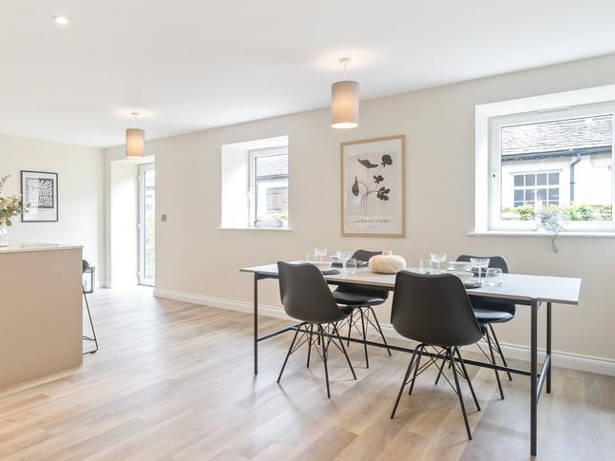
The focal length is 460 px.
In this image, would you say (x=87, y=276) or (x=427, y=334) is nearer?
(x=427, y=334)

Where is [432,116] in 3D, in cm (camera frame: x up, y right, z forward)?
(102, 109, 433)

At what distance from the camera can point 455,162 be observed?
13.9ft

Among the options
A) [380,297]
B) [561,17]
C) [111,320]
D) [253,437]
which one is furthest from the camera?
[111,320]

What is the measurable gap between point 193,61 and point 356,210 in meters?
2.18

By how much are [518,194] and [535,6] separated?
1791 millimetres

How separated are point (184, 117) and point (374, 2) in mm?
3114

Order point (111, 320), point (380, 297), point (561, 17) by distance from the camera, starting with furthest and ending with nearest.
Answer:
point (111, 320) > point (380, 297) > point (561, 17)

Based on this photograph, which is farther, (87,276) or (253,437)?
(87,276)

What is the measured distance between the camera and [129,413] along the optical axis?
8.33 ft

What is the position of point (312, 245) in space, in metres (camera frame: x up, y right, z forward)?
(-0.17, 0.03, 5.05)

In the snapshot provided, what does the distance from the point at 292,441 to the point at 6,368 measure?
2050 millimetres

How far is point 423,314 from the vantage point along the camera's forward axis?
8.35 feet

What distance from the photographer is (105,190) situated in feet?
23.5

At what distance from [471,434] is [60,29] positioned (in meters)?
3.41

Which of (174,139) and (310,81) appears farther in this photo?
(174,139)

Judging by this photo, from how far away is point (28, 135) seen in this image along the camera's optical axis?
593 centimetres

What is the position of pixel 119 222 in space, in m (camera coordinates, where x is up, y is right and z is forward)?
(0.13, -3.15, 7.25)

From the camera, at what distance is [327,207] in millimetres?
4941

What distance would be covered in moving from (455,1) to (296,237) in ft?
9.71

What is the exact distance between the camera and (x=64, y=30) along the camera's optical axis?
277 cm

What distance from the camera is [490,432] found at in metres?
2.59

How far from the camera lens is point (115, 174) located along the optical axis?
23.4 ft
